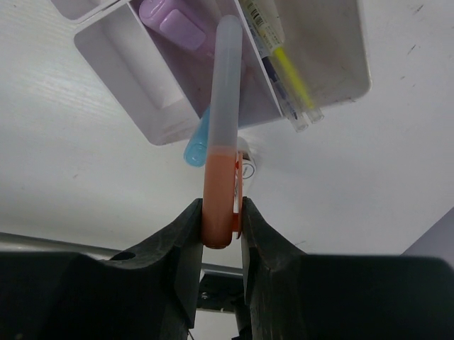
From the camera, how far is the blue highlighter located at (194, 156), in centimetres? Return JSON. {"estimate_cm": 15.4}
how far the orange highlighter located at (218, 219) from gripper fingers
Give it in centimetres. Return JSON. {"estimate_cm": 2.7}
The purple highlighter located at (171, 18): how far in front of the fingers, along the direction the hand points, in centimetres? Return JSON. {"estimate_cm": 7.7}
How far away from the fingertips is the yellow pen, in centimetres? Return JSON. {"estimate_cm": 12.0}
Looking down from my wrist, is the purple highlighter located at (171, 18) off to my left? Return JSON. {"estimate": true}
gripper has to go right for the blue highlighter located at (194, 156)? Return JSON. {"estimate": false}
